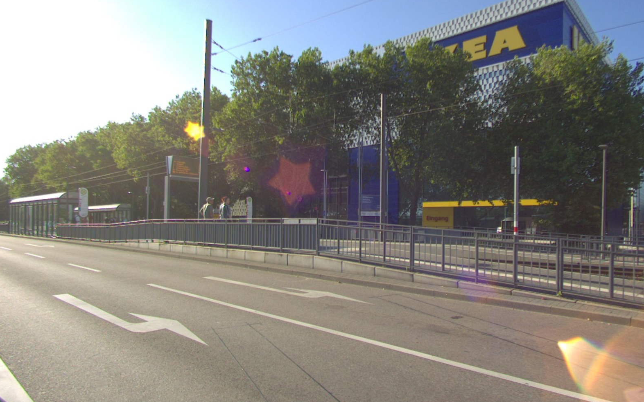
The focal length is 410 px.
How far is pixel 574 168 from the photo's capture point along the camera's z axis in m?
29.2

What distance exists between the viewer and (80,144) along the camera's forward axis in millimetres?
70994

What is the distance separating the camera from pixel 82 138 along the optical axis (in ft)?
241

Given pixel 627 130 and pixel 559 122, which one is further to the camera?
pixel 559 122

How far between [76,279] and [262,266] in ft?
15.0

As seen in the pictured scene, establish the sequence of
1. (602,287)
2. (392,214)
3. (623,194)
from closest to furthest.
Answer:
(602,287)
(623,194)
(392,214)

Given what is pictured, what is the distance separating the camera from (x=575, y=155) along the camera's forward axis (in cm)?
3012

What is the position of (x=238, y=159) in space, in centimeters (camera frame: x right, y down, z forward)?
(-978, -473, 4859)

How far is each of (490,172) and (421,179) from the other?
36.7 ft

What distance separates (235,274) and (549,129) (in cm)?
3028

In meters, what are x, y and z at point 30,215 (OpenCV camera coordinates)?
(-23.10, 1.16, 32.83)

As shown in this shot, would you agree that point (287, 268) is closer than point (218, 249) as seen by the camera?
Yes

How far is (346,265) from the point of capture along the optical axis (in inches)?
381

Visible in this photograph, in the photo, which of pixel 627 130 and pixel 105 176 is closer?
pixel 627 130

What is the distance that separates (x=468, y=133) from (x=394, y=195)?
23882mm

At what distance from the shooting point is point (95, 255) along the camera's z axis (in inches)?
670

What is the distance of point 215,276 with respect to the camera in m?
10.5

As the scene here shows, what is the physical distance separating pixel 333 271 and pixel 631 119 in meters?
30.9

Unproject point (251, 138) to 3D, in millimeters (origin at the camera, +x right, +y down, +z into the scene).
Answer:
(-8333, -7195, 48831)

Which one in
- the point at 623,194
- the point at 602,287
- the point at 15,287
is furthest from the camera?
the point at 623,194

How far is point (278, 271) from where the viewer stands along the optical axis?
10722 millimetres

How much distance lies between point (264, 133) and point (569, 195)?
91.9ft

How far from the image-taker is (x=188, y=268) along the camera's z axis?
1245cm
